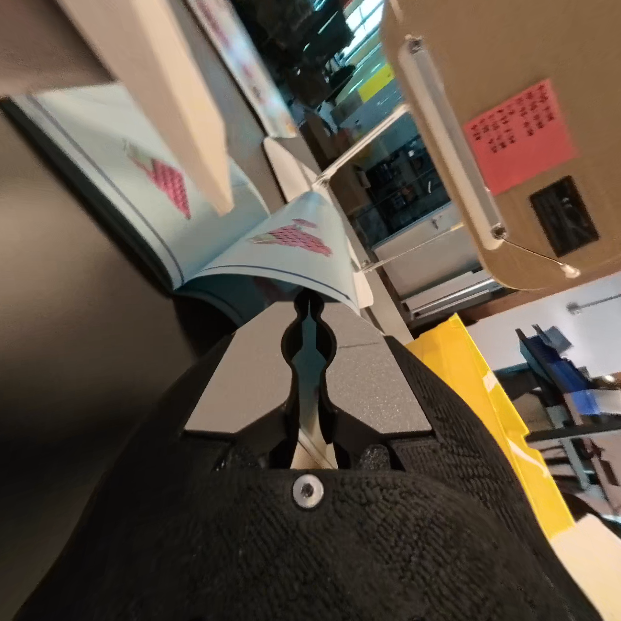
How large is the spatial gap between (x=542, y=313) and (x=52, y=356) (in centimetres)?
545.3

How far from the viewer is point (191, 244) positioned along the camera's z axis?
140mm

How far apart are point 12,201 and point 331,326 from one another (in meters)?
0.122

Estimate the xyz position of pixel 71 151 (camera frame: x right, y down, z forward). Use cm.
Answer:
(-9.7, -6.5, 10.6)

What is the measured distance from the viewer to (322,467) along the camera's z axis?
0.547 feet

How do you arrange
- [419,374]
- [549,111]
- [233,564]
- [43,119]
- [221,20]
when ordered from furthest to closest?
[221,20] > [549,111] > [43,119] > [419,374] > [233,564]

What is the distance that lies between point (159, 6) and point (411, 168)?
18.168 ft

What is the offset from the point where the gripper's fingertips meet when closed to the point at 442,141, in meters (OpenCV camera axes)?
(0.128, -0.150, 0.099)

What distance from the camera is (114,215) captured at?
0.382 feet

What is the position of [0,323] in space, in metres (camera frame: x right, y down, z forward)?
(-0.094, 0.004, 0.079)

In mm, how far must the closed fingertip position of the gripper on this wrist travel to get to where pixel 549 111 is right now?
303

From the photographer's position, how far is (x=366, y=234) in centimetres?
400.8

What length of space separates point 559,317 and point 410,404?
554.2 centimetres

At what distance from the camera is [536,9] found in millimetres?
237

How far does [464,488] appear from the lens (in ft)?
0.177

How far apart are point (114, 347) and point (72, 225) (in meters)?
0.052

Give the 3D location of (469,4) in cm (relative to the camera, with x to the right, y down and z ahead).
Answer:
(14.9, -28.5, 24.3)

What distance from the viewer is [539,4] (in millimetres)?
236

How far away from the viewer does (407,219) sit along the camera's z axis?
13.744ft

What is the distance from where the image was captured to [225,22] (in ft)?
1.115

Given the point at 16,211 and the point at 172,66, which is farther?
the point at 16,211

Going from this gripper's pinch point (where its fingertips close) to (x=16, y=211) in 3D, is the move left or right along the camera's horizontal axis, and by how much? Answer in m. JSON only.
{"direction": "left", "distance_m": 0.103}

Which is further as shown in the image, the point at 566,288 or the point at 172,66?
the point at 566,288

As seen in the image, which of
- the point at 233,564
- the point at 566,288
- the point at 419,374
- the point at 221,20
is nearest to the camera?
the point at 233,564

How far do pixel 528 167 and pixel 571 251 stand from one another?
0.311ft

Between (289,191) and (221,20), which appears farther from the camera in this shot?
(221,20)

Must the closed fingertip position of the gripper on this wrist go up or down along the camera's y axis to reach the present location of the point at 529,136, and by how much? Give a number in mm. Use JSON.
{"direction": "up", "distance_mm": 155}
